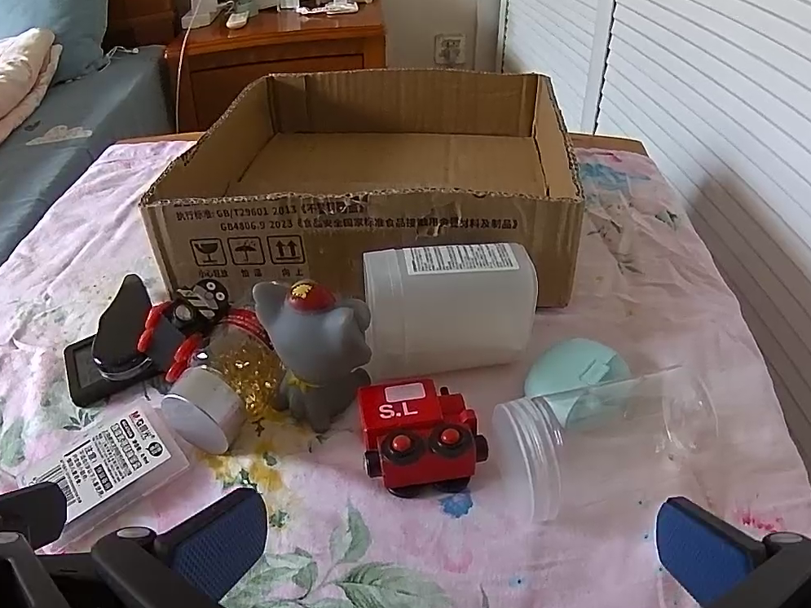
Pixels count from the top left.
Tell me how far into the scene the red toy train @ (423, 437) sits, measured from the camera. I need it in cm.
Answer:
26.2 cm
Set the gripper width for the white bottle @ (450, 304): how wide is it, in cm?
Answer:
8.2 cm
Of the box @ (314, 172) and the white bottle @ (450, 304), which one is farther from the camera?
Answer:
the box
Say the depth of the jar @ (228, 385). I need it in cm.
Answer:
26.7 cm
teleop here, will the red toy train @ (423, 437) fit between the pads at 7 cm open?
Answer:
yes
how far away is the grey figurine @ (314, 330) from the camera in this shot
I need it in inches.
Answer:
10.2 in
